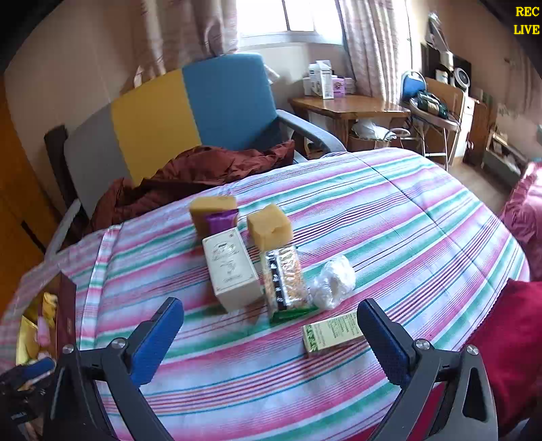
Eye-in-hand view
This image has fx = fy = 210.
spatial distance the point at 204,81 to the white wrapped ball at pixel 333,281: 96.3 centimeters
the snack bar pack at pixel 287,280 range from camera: 26.1 centimeters
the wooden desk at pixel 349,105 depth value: 83.9 centimeters
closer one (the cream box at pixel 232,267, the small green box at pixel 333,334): The small green box
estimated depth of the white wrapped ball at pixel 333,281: 23.2 centimeters
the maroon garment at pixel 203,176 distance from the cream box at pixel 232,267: 38.6 centimeters
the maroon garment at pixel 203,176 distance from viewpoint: 54.1 centimeters
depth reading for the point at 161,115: 72.5 centimeters
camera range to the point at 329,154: 58.7 centimeters
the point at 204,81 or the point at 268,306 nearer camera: The point at 268,306
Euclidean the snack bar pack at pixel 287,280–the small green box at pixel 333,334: 9.5 centimeters
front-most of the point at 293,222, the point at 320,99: The point at 293,222
